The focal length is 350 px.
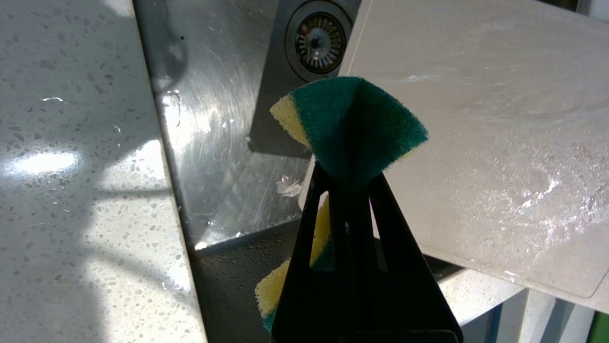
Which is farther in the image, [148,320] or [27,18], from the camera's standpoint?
[148,320]

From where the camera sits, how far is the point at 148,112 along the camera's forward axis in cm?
22.9

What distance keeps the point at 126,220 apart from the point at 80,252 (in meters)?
0.03

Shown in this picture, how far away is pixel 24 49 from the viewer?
0.19 metres

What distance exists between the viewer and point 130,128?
226 mm

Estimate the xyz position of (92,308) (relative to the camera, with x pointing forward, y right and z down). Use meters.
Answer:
(0.240, -0.147, 0.095)

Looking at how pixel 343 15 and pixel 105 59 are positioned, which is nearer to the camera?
pixel 105 59

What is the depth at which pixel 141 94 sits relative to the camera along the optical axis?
8.85 inches

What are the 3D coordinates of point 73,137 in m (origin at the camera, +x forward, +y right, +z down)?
(0.212, -0.140, -0.020)

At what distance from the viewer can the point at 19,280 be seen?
8.53 inches

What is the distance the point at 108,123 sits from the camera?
219 mm

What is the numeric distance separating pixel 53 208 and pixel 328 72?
16.20 inches

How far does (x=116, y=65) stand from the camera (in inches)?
8.42

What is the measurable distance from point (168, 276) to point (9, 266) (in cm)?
9.4

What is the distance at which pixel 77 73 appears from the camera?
0.20 meters

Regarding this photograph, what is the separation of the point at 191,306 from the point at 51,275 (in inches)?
3.82

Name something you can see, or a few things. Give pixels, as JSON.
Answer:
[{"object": "sponge", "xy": [351, 125]}]
